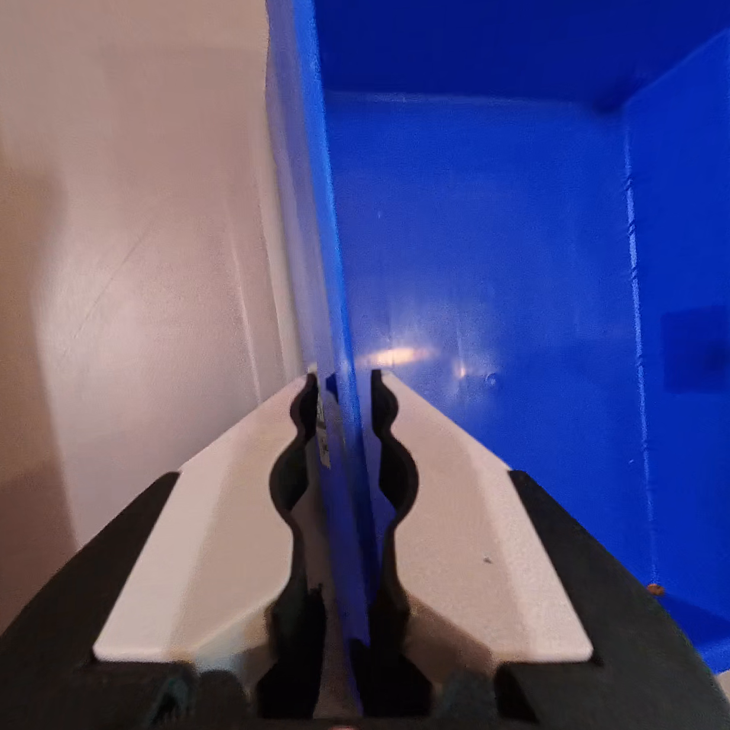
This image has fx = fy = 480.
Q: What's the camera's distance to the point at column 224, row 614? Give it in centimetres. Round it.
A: 6 cm
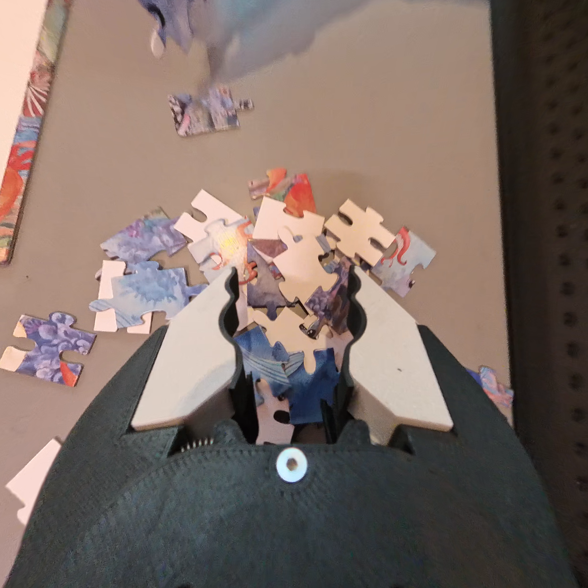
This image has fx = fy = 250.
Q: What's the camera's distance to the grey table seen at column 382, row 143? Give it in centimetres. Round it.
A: 20 cm
